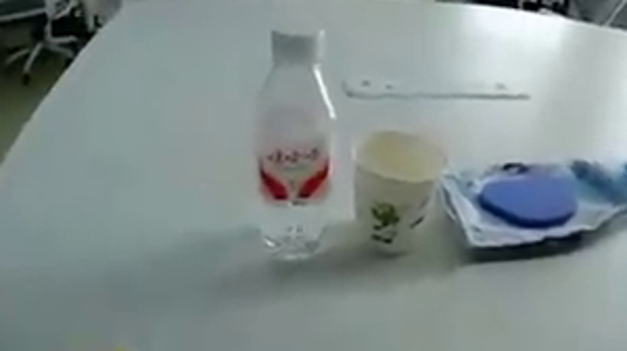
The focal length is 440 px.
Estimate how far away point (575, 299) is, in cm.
33.4
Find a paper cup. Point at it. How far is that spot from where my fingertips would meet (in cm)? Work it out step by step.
Where the fingertips would meet: at (369, 339), depth ≈ 12.4 cm
Paper cup: at (406, 184), depth ≈ 31.0 cm
Forward = object depth - fingertip depth = 31.0 - 12.4 = 18.6 cm
Right of the fingertips ≈ 2.3 cm
Down from the fingertips ≈ -3.9 cm
Straight-line distance = √(forward² + right² + down²) = √(18.6² + 2.3² + (-3.9)²) = 19.1 cm
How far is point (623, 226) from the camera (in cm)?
42.7
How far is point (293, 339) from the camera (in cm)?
27.8
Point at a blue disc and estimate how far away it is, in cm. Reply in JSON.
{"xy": [527, 201], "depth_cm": 41.7}
